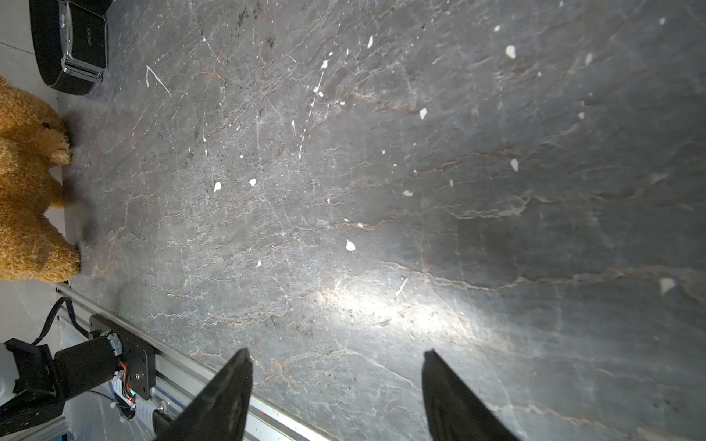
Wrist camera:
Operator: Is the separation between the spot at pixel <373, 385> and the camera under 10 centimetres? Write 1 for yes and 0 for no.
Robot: 0
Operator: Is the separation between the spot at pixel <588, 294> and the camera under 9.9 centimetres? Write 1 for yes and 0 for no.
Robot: 0
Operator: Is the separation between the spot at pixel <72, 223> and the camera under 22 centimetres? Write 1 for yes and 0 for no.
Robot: 0
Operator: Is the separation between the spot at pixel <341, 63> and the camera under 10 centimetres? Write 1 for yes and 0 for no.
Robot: 0
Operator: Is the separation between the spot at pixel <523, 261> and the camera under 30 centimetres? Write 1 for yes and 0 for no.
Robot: 1
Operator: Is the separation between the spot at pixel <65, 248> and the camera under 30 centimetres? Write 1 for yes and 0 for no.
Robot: 0
